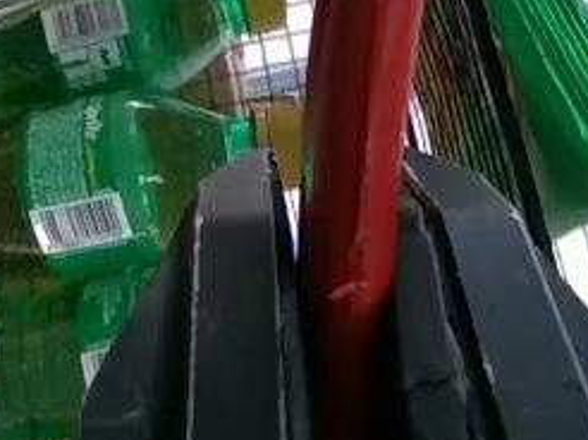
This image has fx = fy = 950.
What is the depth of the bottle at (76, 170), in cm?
34.8
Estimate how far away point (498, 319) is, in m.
0.066
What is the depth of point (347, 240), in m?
0.066
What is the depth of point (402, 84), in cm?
6.5
